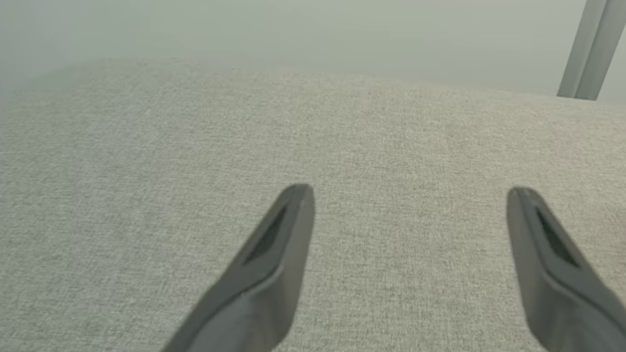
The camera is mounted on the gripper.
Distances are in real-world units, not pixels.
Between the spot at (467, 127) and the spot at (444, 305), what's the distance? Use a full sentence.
The spot at (467, 127) and the spot at (444, 305) are 7.5 inches apart.
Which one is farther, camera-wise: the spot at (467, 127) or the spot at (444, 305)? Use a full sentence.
Between the spot at (467, 127) and the spot at (444, 305), the greater distance from the camera belongs to the spot at (467, 127).
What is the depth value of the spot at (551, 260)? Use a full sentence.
The z-distance from the camera to the spot at (551, 260) is 3.2 inches.
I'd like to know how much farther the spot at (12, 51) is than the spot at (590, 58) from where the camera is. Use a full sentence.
Measured from the camera, the spot at (12, 51) sits behind the spot at (590, 58) by 6.1 inches.
